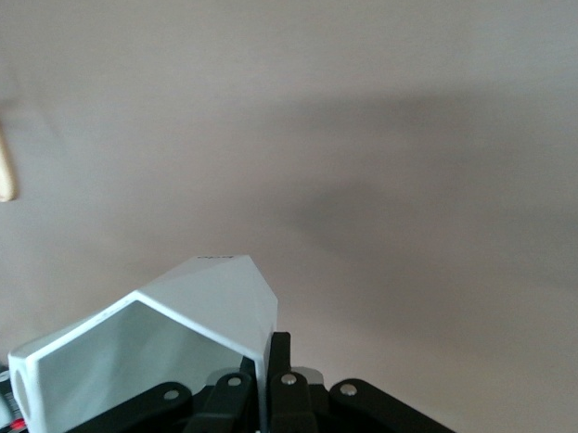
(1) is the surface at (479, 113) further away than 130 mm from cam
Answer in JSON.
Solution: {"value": true}
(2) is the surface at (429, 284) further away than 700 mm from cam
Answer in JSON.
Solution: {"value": false}
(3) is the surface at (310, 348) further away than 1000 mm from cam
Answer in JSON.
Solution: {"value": false}
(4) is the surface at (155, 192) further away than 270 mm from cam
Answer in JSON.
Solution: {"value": true}
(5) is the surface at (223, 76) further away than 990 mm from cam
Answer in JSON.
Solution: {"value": false}
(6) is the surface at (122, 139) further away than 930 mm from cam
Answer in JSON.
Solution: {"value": false}
